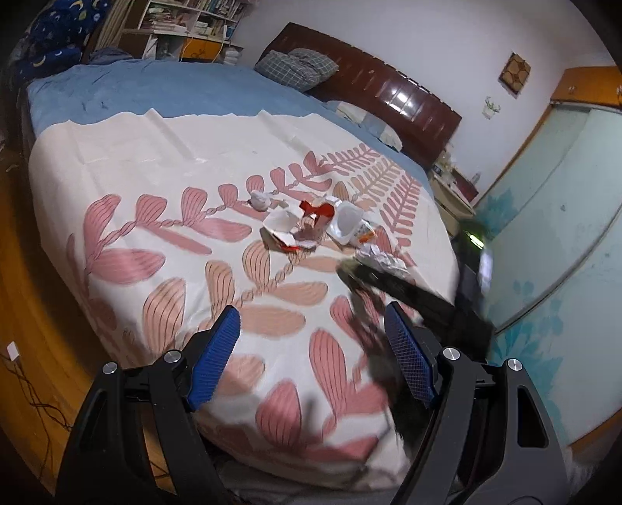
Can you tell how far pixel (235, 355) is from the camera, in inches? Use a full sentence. Looking through the camera, pixel (235, 355) is about 5.9 in away.
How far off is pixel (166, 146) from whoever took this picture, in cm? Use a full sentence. The depth of pixel (166, 146) is 32.2 cm.
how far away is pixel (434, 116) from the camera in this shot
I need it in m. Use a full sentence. Seen from the camera, pixel (434, 116) lies at a depth of 1.577 m.
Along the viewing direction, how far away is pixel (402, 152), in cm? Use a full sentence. Looking through the camera, pixel (402, 152) is about 173.2 cm away.
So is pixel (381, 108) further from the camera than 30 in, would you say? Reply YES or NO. YES
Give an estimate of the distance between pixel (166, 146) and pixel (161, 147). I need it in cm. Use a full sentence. The vector from pixel (166, 146) to pixel (161, 147) has a length of 1.3 cm.
